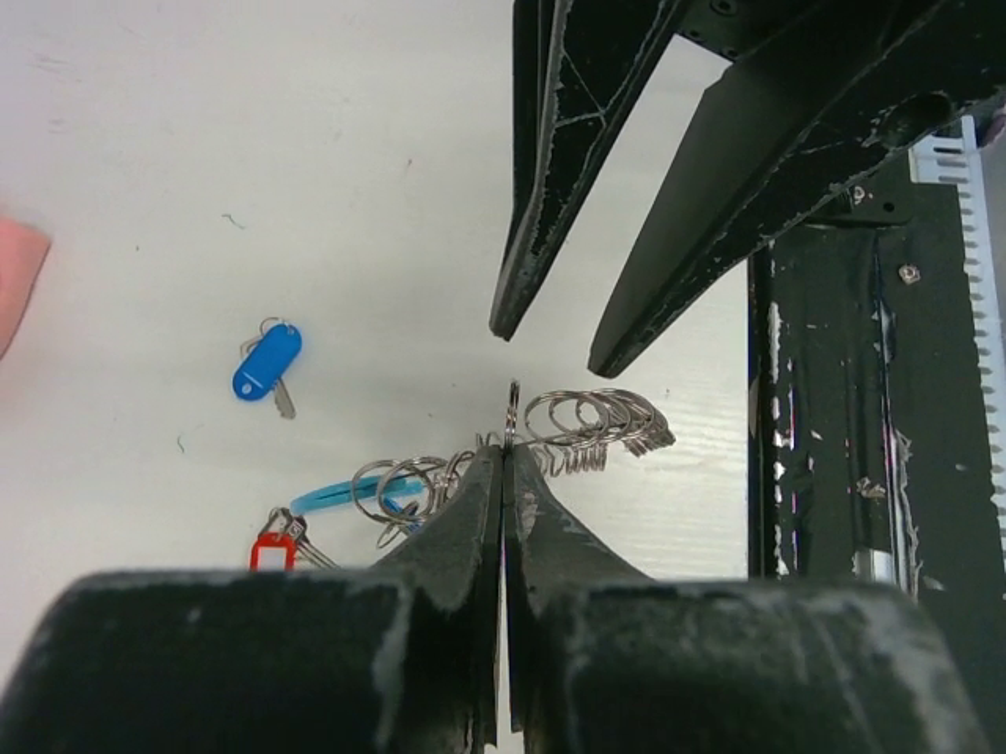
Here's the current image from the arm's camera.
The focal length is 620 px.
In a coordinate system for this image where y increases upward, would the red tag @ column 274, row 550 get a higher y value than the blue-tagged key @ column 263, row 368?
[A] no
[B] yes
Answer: A
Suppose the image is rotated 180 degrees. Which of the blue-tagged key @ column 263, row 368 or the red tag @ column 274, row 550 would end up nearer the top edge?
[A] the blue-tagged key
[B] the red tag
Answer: B
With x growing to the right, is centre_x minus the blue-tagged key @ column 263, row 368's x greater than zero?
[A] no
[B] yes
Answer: B
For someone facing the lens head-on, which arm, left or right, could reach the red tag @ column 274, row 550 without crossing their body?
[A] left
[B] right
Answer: B
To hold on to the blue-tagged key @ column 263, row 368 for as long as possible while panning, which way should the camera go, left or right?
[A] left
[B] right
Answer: A
